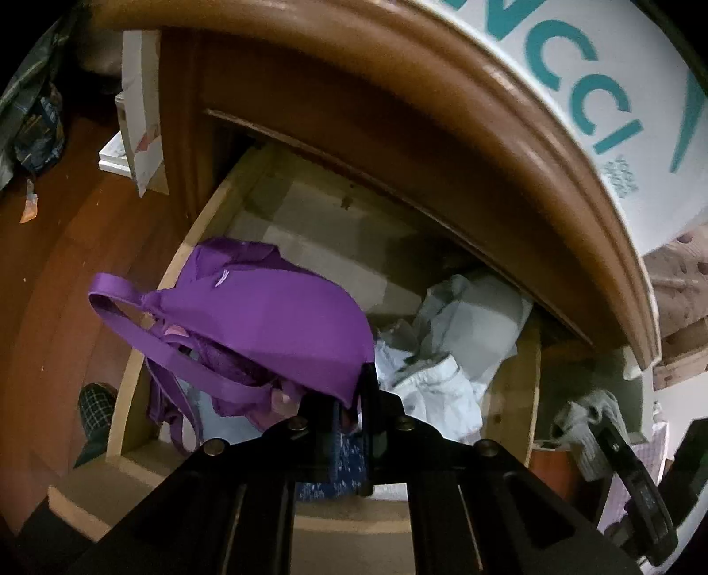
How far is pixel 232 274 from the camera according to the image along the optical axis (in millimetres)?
117

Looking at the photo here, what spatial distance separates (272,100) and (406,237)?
23.9cm

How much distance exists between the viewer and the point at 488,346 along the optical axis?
23.7cm

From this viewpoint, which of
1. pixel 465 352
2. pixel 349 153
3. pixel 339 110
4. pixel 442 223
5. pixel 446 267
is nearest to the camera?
pixel 339 110

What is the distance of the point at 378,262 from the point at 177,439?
0.814 ft

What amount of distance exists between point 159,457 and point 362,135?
21.5 cm

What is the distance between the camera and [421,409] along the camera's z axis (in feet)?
0.61

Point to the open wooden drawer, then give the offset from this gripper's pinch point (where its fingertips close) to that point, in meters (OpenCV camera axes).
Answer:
(208,220), offset (-0.092, -0.086, 0.022)

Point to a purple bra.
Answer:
(274, 323)

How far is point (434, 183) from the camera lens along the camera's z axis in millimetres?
111

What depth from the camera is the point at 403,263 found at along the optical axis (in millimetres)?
297

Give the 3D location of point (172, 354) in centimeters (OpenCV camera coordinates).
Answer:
(-7.7, 2.3, 9.7)

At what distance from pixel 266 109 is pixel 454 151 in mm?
81

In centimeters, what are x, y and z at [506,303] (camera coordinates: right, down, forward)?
(15.3, 0.3, 24.2)

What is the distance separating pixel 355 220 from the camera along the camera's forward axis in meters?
0.29

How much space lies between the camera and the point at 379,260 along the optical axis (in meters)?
0.28

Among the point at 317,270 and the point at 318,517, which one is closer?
the point at 318,517

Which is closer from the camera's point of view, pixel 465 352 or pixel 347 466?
pixel 347 466

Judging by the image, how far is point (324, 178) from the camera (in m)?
0.26
